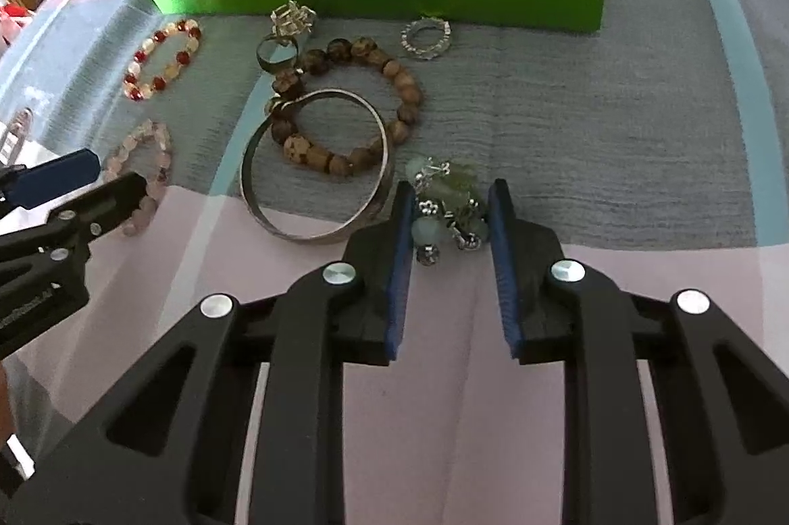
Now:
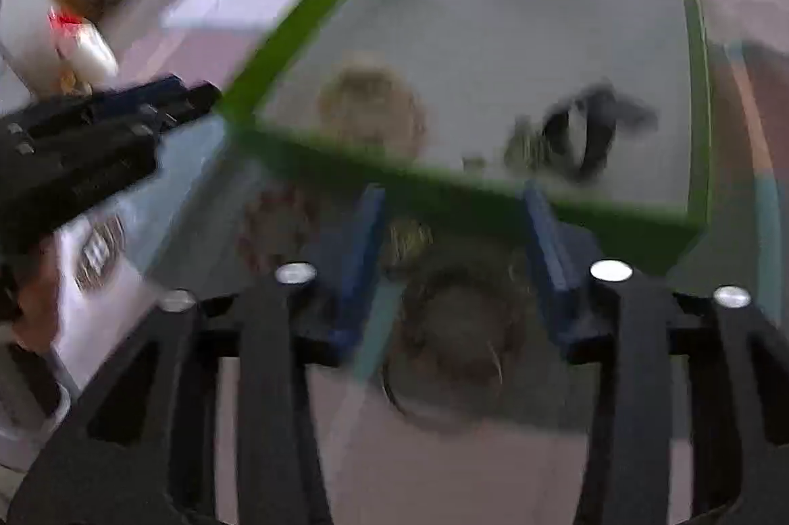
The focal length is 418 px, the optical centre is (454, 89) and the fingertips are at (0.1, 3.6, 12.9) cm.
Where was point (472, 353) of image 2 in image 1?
[356, 141]
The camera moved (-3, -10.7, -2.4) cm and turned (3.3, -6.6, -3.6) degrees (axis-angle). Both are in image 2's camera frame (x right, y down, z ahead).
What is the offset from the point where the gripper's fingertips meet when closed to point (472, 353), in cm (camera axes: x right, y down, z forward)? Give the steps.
In image 1: (356, 141)
Lens distortion: too large to triangulate
Depth: about 17.7 cm
Right of the camera: about 0.9 cm
Down from the camera: about 13.2 cm
From the fingertips = (right, down, depth) - fingertips = (0.9, 13.2, 17.7) - (0.1, 3.6, 12.9) = (0.8, 9.6, 4.8) cm
Between the fingers? no
